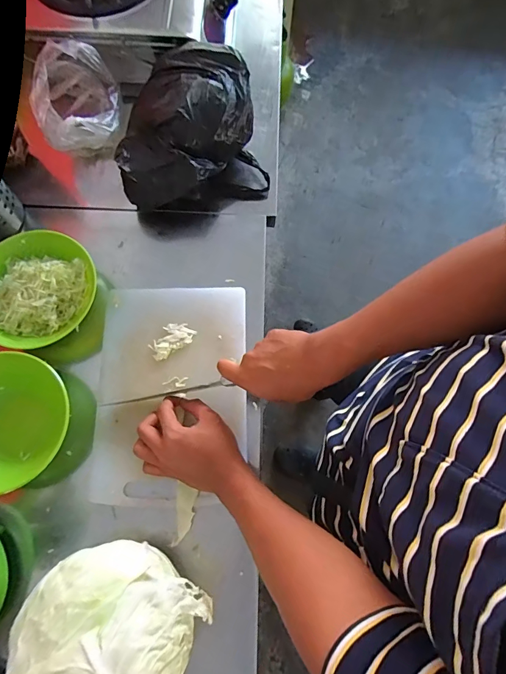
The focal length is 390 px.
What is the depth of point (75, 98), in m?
0.56
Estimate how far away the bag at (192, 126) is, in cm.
60.6
